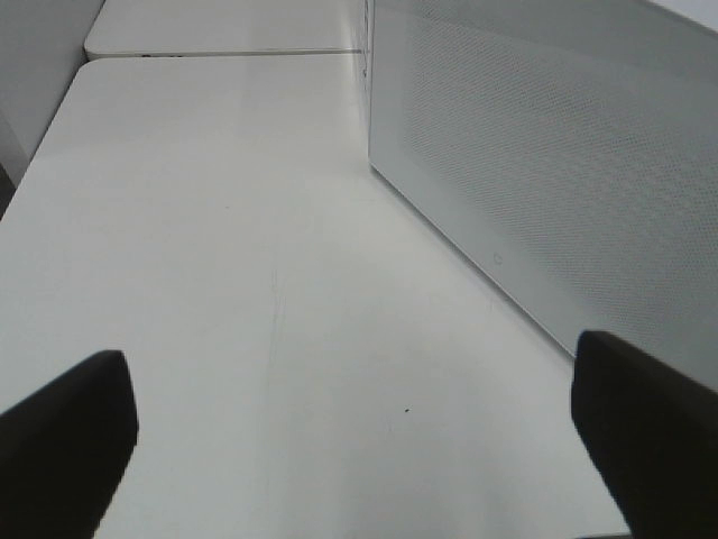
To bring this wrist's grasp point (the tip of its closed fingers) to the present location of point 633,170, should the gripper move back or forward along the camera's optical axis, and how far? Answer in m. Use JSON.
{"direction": "forward", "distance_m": 0.167}

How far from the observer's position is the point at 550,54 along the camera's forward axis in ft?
0.99

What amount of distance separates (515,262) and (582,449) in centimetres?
13.3

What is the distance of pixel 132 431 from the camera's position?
12.0cm

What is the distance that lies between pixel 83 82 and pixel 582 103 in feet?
1.88

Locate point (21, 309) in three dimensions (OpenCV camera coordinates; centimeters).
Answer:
(-26.6, 5.1, 44.5)

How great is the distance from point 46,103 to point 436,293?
46.3cm

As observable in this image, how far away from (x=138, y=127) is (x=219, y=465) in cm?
38.2

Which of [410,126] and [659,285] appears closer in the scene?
[659,285]

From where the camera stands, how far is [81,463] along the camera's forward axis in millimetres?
99

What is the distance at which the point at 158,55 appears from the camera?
685 mm

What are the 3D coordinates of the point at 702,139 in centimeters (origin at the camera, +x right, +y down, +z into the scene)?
(15.5, -4.7, 25.0)

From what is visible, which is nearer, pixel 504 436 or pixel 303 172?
pixel 504 436

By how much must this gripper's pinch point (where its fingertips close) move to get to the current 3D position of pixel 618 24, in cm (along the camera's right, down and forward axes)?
(12.2, -13.4, 13.9)

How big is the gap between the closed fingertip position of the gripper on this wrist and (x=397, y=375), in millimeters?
293

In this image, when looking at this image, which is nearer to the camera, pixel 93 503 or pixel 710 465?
pixel 710 465

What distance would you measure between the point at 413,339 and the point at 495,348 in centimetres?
6.2

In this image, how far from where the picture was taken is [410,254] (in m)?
0.48

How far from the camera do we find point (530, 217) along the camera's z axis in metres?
0.37

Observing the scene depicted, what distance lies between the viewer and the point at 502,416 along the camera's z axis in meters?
0.39

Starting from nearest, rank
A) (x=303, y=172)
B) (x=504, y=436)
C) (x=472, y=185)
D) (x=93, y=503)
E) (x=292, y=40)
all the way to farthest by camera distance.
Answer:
(x=93, y=503)
(x=504, y=436)
(x=472, y=185)
(x=303, y=172)
(x=292, y=40)

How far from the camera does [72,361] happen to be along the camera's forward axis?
16.30 inches

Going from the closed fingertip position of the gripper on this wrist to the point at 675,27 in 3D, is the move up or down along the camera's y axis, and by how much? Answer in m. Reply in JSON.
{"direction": "up", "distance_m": 0.124}

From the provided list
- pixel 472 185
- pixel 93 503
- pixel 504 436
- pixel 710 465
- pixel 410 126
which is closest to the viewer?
pixel 710 465

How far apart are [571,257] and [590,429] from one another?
25.7 cm

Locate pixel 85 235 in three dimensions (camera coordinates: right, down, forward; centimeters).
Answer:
(-24.1, -0.9, 49.6)

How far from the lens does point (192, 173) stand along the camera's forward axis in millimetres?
547
